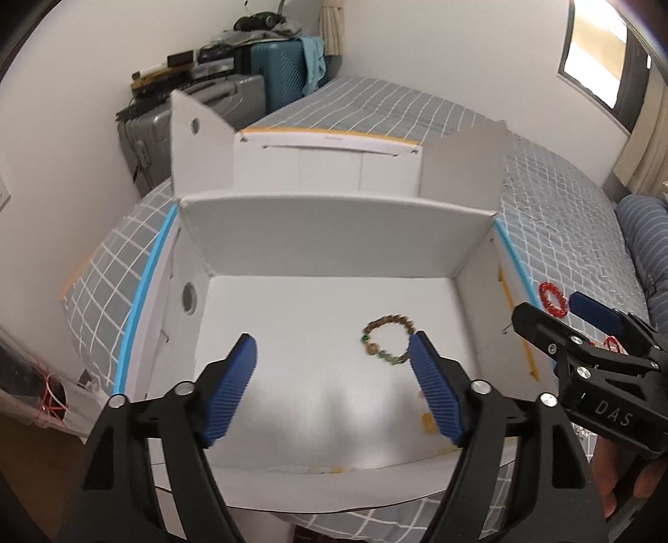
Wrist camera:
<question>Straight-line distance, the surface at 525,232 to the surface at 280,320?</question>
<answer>Approximately 0.531 m.</answer>
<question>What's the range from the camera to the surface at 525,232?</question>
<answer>Approximately 0.443 m.</answer>
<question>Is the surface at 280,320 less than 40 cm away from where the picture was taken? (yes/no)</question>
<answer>Yes.</answer>
